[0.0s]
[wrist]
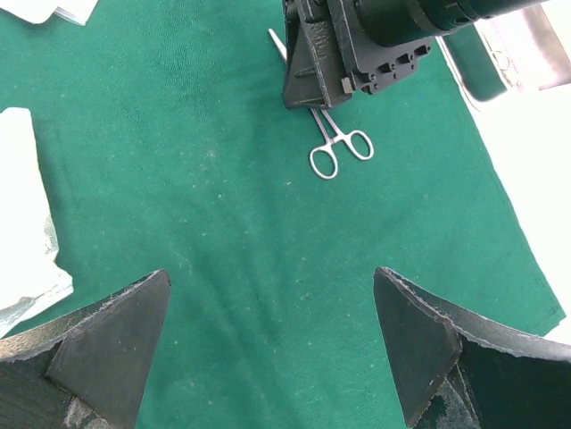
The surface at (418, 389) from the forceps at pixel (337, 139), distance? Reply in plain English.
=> It's about 23.0 cm.
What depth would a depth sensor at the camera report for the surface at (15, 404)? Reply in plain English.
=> Looks like 6.3 cm.
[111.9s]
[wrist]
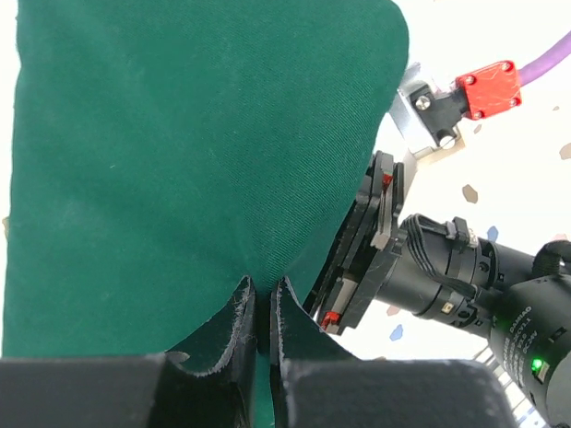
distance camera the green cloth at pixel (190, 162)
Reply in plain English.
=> I'd say 15.4 cm.
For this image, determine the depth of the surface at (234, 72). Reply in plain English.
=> I'd estimate 14.2 cm.
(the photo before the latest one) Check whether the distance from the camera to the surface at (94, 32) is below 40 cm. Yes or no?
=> yes
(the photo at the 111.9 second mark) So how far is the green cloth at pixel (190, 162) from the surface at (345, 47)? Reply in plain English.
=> It's about 7.7 cm.
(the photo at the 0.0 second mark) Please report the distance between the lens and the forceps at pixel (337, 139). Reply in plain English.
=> The forceps at pixel (337, 139) sits about 29.9 cm away.
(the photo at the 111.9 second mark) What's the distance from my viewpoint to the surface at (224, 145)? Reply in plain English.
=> 14.5 cm.
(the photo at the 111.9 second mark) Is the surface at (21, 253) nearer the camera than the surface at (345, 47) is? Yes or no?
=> no
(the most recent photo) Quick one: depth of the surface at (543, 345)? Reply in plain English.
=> Approximately 14.1 cm.
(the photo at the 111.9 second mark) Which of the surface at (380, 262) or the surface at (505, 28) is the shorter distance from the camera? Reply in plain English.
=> I'd say the surface at (380, 262).
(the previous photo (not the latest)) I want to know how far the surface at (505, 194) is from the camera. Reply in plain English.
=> I'd say 37.1 cm.
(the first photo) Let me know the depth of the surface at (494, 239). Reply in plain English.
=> I'd say 34.6 cm.
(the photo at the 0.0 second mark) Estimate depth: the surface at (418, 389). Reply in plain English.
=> Approximately 10.1 cm.
